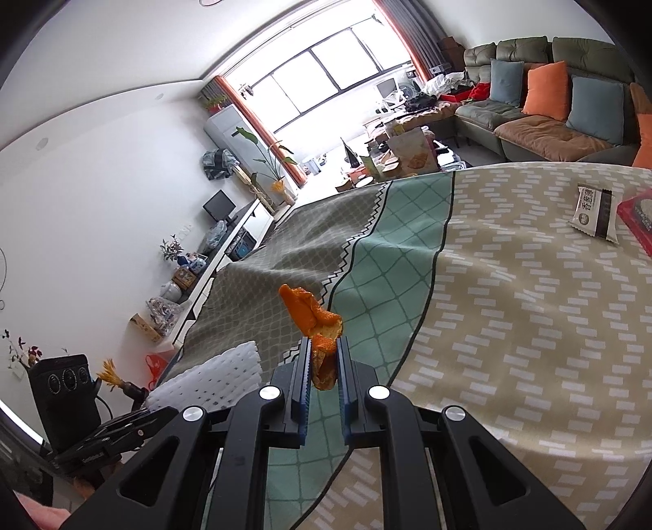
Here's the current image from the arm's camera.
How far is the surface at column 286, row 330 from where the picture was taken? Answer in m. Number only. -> 0.226
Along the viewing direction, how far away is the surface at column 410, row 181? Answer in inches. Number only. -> 10.1
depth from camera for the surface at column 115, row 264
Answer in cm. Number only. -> 144.1
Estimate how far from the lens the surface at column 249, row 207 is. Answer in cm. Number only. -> 265.9
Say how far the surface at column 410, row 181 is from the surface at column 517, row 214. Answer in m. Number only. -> 0.132
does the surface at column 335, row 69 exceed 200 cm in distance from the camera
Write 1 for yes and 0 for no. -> 1
